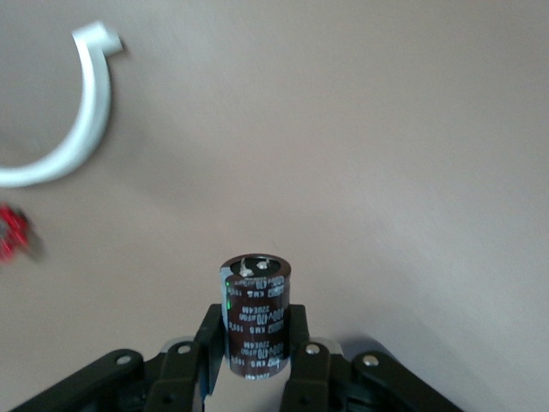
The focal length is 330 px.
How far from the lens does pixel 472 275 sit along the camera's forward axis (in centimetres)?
31.6

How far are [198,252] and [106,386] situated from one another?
0.211m

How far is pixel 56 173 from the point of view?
0.284 m

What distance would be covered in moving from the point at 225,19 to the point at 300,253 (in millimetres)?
210

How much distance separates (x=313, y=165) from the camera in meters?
0.294

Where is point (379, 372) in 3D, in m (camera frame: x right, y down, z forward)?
(0.032, 0.051, 0.103)

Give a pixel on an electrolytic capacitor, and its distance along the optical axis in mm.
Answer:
(254, 312), 135 mm

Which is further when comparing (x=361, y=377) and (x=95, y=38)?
(x=95, y=38)

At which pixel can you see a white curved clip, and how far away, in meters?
(81, 129), 0.263 meters

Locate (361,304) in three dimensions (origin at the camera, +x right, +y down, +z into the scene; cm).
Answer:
(8.1, 9.1, 32.0)

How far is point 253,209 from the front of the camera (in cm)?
30.0

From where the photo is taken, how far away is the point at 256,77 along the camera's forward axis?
0.279 metres

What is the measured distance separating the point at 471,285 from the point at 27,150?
424mm

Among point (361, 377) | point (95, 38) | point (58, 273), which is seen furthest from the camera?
point (58, 273)

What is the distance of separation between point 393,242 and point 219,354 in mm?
215

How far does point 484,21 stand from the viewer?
274mm

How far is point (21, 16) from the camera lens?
267 millimetres

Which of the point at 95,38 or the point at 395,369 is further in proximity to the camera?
the point at 95,38

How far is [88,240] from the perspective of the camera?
0.303m
